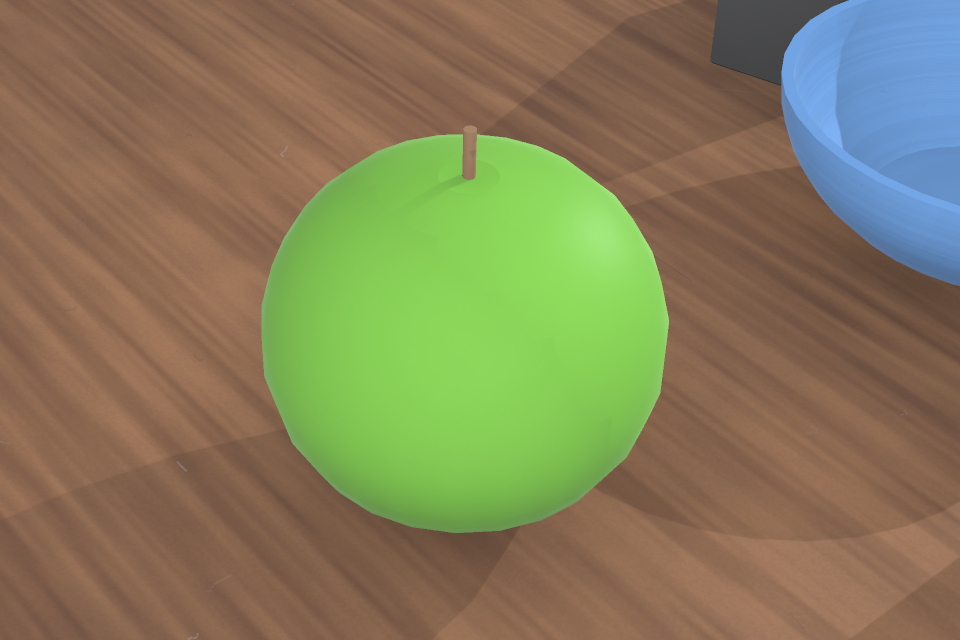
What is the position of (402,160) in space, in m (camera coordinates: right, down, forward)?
(-0.015, -0.030, 0.318)

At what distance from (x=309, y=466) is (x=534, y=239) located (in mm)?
85

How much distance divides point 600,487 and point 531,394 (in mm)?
63

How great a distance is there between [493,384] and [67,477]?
0.107 m

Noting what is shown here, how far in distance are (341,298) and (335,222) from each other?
17mm

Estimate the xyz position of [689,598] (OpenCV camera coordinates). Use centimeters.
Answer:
(4.1, 5.5, 33.0)

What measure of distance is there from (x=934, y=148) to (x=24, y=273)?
0.790 feet

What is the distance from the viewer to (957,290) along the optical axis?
41.2cm

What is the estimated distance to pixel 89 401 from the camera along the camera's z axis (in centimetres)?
37.1

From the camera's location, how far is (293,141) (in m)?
0.457

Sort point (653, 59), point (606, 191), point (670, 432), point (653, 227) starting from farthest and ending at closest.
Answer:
point (653, 59)
point (653, 227)
point (670, 432)
point (606, 191)

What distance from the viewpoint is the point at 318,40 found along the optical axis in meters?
0.501

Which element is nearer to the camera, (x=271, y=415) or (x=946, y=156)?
(x=271, y=415)

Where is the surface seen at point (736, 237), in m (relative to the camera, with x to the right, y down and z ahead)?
(0.065, -0.021, 0.427)

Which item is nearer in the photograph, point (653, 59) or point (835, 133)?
point (835, 133)

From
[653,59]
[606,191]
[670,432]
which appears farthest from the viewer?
[653,59]

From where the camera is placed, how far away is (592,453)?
0.311 meters

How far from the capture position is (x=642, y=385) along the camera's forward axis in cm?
31.4

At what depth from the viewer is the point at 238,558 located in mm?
335

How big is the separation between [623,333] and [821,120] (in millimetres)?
155

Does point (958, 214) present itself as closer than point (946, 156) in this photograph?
Yes

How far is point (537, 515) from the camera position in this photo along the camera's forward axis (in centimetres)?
32.1

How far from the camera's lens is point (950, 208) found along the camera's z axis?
36.9cm
